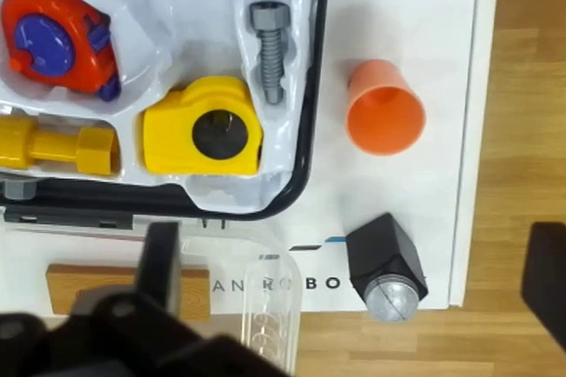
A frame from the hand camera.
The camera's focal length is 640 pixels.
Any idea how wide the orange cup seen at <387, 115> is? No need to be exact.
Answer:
4 cm.
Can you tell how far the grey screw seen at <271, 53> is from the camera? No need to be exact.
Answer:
32 cm.
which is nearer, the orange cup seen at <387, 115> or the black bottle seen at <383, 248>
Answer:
The orange cup.
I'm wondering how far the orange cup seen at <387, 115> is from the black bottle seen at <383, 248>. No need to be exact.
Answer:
9 cm.
